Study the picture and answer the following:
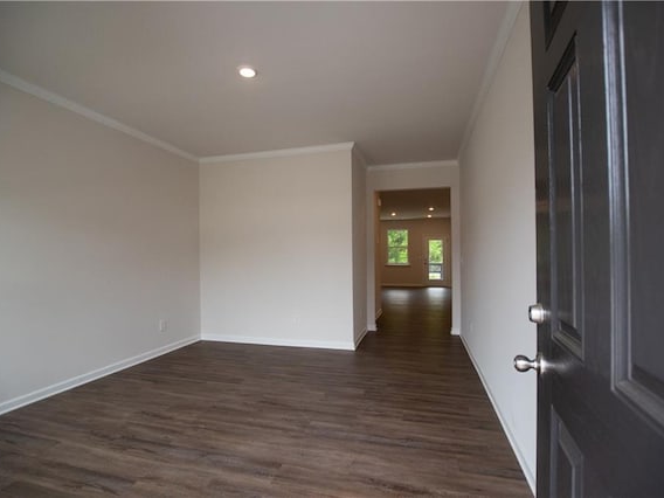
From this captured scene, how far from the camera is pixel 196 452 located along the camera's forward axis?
1974 millimetres

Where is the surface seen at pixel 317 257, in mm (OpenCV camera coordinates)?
(-192, 114, 4256)

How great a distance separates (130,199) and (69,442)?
2.34 metres

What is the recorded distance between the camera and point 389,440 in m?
2.09

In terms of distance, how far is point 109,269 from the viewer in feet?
10.7

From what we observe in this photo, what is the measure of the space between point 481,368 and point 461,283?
185 centimetres

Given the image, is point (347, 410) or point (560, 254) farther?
point (347, 410)

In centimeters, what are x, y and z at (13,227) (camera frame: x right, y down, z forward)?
(-248, -17, 250)

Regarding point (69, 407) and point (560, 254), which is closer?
point (560, 254)

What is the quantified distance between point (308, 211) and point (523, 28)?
9.70ft

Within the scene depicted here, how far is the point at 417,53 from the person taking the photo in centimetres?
221

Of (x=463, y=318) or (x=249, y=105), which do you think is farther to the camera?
(x=463, y=318)

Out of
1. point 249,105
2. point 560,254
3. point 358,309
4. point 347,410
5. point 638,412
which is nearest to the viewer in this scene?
point 638,412

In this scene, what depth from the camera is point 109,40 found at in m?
2.05

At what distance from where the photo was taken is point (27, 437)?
7.00 ft

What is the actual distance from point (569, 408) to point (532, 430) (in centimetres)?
124

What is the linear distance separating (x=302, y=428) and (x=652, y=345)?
2233 mm

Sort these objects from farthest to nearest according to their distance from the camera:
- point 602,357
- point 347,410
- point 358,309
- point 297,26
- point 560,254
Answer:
point 358,309 > point 347,410 > point 297,26 > point 560,254 > point 602,357

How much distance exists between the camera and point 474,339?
3547 mm

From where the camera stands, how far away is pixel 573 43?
2.08ft

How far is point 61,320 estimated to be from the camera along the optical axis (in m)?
2.84

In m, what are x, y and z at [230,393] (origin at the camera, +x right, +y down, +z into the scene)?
(-0.88, 1.26, 2.82)

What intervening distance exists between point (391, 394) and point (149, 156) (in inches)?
144
